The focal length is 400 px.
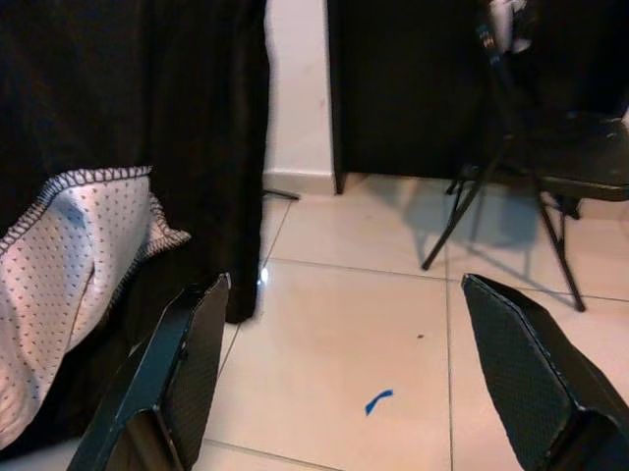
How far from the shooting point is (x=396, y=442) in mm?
835

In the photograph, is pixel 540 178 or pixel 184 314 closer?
pixel 184 314

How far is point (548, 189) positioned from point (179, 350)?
0.99m

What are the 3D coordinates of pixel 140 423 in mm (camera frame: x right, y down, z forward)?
(-28, 31, 64)

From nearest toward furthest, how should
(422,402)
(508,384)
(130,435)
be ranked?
(130,435) → (508,384) → (422,402)

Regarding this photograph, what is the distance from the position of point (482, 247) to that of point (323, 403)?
611 millimetres

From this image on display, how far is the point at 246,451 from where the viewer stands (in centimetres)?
84.6

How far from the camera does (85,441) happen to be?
0.06 metres

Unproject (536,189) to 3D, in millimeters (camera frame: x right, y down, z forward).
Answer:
(531, -93, 945)

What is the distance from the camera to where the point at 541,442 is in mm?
74

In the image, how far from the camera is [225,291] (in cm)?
10.8

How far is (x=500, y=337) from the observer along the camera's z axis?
0.09 metres

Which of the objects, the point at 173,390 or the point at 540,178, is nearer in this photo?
the point at 173,390

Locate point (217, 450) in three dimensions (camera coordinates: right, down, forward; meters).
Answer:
(-0.203, 0.476, 0.853)

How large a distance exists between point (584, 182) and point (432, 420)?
23.96 inches

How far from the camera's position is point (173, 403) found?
69mm

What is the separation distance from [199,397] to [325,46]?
110.3cm

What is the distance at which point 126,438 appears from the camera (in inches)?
2.45

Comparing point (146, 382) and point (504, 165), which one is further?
point (504, 165)

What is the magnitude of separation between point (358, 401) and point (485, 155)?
24.66 inches

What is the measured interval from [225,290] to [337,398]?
2.853ft

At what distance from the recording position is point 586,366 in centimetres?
7.1

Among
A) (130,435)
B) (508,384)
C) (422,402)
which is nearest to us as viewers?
(130,435)
